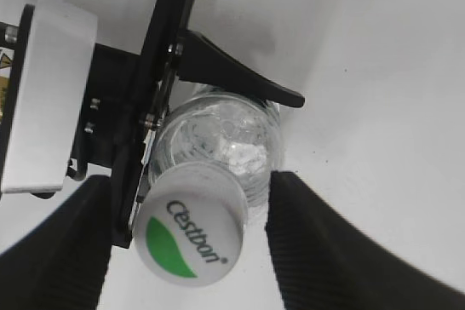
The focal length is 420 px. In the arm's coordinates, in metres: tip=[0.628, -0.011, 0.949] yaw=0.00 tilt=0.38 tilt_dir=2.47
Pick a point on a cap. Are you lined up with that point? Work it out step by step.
Cap: at (190, 235)
Going straight down, the gripper lands at: (190, 204)
Error right in the image: about 0.011 m
Error up in the image: about 0.010 m, ignoring height (the point only appears below the landing spot because of the viewpoint)
Image right, in the arm's axes = (cos(yaw), sin(yaw)) = (cos(0.00), sin(0.00)) = (1.000, 0.000)
Image up, in the arm's axes = (-sin(yaw), cos(yaw)) = (0.000, 1.000)
Move = error right * image right + error up * image up = 0.011 * (1.000, 0.000) + 0.010 * (0.000, 1.000) = (0.011, 0.010) m
Target = tip + move = (0.628, -0.011) + (0.011, 0.010) = (0.639, -0.001) m
Length of the move = sqrt(0.011^2 + 0.010^2) = 0.015 m
Lined up (within 0.02 m)? 0.015 < 0.02, so yes
